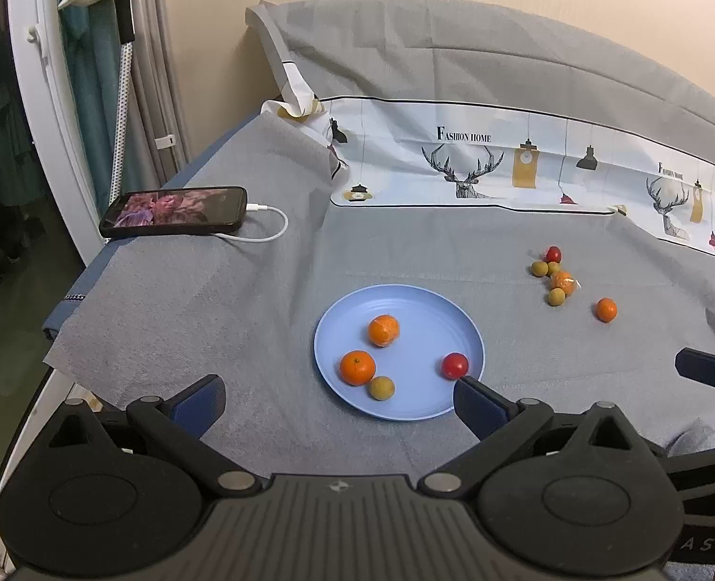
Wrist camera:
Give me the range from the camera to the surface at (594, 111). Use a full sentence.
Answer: The surface at (594, 111) has a depth from the camera of 59.6 centimeters.
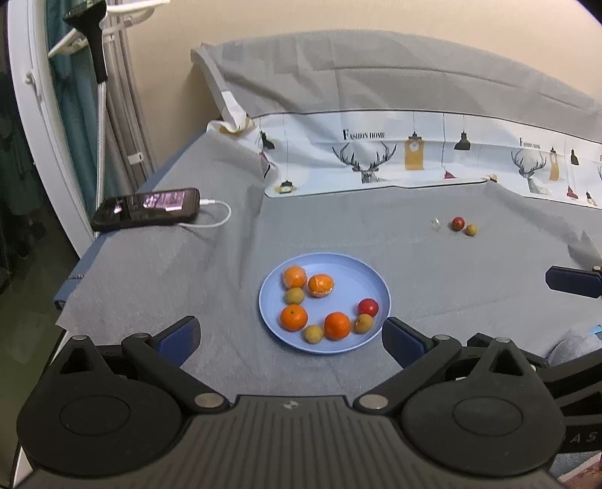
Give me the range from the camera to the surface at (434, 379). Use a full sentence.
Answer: The surface at (434, 379) has a depth from the camera of 6.9 centimeters.
